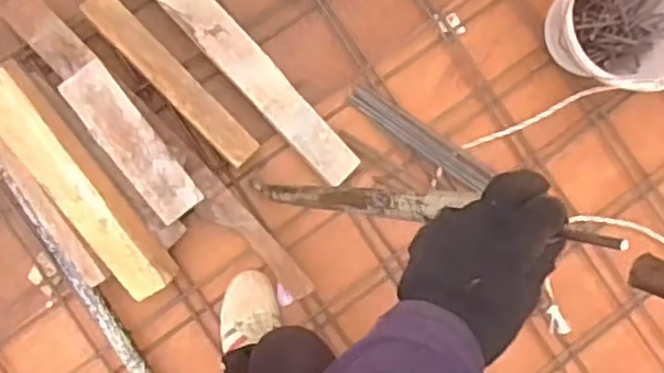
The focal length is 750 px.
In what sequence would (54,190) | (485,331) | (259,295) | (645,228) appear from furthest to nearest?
(645,228), (259,295), (54,190), (485,331)

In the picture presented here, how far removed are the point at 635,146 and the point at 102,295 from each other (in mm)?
956

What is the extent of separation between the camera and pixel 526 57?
52.79 inches

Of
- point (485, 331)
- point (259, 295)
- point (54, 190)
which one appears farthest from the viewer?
point (259, 295)

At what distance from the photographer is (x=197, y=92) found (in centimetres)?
115.5

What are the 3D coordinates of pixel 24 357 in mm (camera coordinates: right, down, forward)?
(-484, 269, 1181)

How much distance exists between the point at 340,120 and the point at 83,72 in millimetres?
426

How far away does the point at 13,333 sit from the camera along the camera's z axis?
118.6cm

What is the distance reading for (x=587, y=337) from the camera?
1.32 meters

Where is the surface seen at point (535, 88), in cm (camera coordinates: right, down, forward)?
(36.6, -17.6, 133.7)

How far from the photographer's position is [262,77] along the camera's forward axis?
1.20 metres

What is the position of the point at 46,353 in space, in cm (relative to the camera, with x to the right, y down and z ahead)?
(-45.4, 26.6, 119.2)

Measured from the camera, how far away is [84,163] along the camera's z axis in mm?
1114

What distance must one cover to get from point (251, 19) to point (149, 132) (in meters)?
0.29

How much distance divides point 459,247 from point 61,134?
0.81 meters

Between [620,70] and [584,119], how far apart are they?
111 mm

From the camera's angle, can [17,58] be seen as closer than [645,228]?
Yes

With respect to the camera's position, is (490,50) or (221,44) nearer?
(221,44)

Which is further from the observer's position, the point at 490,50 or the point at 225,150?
the point at 490,50

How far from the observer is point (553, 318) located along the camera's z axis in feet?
4.28

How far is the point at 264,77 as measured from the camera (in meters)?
1.20

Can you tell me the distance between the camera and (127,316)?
117.5 centimetres

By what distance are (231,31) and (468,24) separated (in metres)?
0.43
